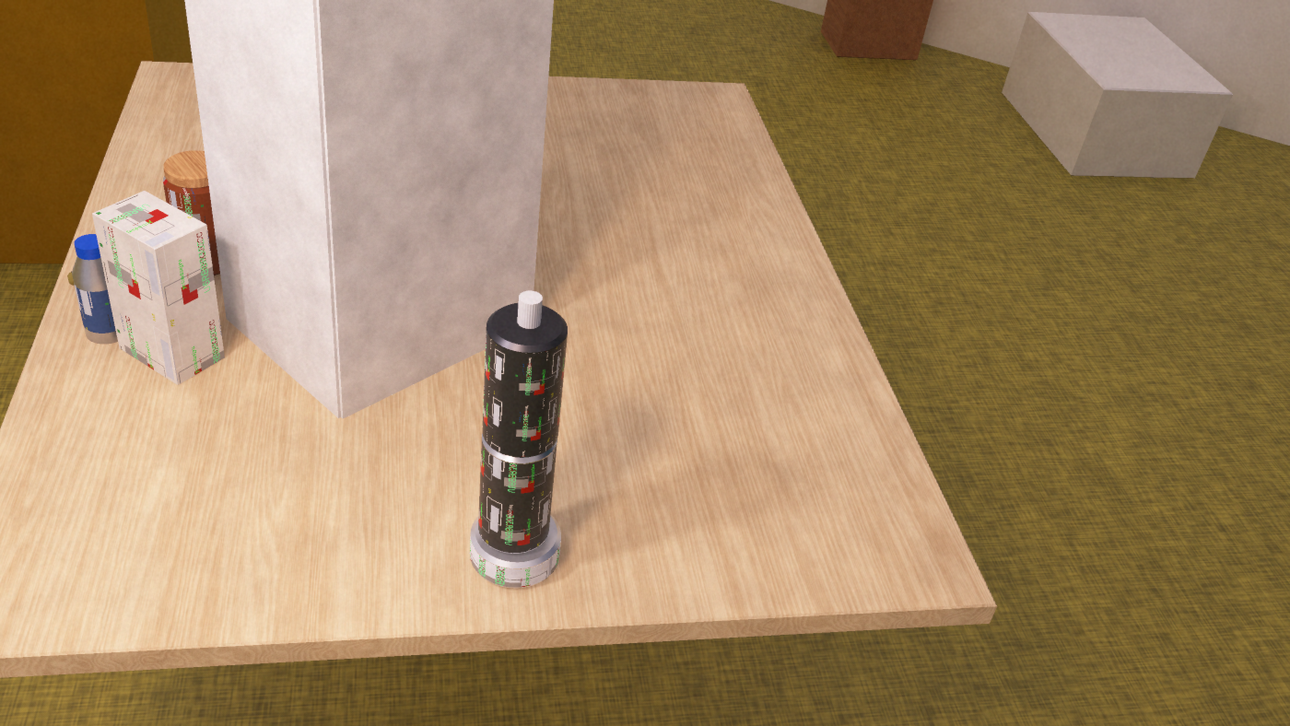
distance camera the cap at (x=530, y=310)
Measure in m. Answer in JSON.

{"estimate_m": 0.95}

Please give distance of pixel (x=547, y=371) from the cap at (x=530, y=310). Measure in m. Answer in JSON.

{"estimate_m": 0.05}

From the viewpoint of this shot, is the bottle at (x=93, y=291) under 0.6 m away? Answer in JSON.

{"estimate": false}

